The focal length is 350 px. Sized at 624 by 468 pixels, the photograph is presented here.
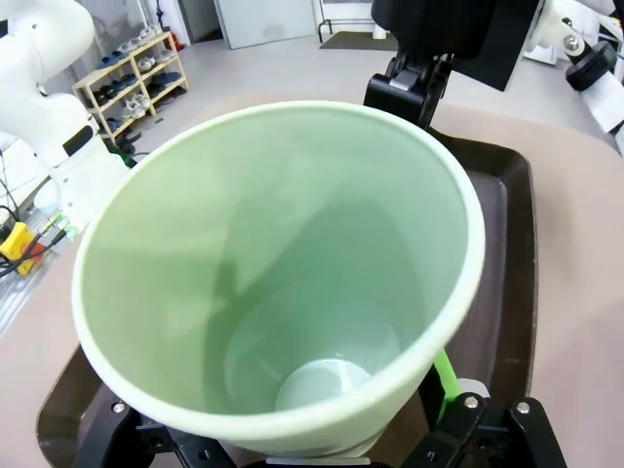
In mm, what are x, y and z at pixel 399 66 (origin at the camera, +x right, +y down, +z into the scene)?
(44, -93, 169)

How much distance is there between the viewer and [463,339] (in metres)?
0.21

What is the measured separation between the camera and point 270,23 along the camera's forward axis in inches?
132.86

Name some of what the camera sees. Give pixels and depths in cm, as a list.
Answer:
- tall mint green cup [273,263]: 14.1 cm

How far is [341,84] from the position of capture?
2477 mm

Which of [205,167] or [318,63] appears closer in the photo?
[205,167]

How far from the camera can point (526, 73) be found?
2350mm

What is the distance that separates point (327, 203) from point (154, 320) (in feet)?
0.23

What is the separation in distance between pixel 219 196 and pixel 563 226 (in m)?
0.28

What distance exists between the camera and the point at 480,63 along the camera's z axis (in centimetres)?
15.8

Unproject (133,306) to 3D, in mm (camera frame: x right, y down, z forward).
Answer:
(-51, 18, 89)

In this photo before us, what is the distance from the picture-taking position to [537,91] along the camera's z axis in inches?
83.75

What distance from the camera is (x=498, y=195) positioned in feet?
0.94

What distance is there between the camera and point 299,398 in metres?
0.16

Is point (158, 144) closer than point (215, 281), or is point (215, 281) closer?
point (215, 281)

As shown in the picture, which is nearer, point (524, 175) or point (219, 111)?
point (524, 175)

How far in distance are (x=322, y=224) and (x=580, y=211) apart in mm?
277

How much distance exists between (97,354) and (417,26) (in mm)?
182
